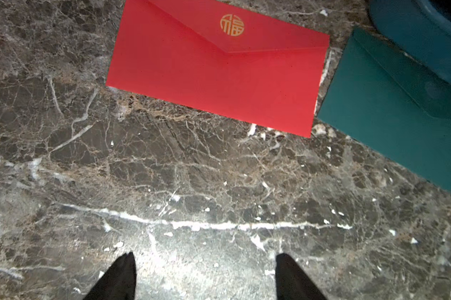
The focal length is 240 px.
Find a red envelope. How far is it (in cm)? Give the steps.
Pixel: (202, 54)
Opposite edges: (119, 30), (319, 82)
Apparent size = sqrt((319 - 119)^2 + (82 - 30)^2) = 207 px
Real size: about 21.9 cm
Depth = focal length * real size / apparent size = 240 * 21.9 / 207 = 25.4 cm
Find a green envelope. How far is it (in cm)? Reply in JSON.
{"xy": [389, 103], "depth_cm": 27.3}
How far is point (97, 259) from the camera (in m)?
0.23
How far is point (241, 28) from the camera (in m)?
0.25
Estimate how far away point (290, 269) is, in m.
0.08
